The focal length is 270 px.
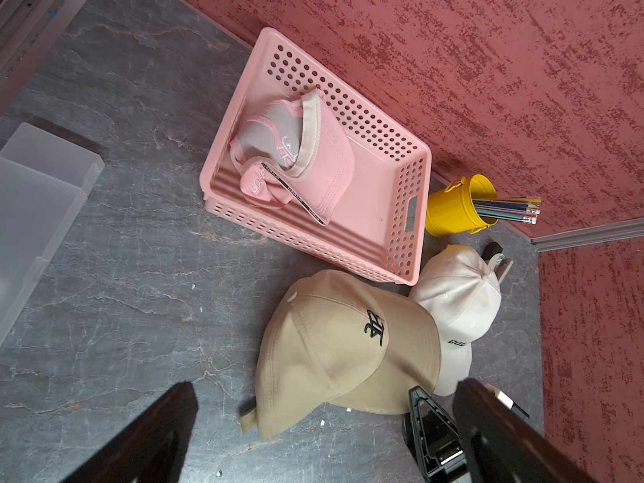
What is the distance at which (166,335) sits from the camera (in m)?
0.325

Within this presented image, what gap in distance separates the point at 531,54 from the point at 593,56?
0.076 metres

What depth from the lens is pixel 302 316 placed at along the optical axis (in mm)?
321

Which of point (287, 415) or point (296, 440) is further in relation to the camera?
point (296, 440)

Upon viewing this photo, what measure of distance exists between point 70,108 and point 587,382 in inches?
44.04

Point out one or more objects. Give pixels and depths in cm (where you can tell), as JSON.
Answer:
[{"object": "tan baseball cap", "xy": [330, 347], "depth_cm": 31.9}, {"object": "clear plastic box", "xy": [4, 242]}, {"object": "pink basket", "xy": [413, 197], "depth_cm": 49.3}]

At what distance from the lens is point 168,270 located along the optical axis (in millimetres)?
339

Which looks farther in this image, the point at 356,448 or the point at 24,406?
the point at 356,448

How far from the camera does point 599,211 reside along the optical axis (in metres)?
0.665

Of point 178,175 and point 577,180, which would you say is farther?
point 577,180

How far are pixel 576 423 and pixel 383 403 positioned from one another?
0.653 m

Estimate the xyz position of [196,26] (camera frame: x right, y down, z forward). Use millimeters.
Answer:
(-189, -305, 410)

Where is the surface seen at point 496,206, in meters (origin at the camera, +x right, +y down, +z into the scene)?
(0.325, -0.062, 0.502)

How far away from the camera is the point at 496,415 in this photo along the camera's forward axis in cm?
7.4

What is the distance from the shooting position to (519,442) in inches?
2.58

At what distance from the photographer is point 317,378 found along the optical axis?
315 millimetres

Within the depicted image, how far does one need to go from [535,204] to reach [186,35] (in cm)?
61.9

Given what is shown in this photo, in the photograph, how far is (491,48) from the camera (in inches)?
15.44
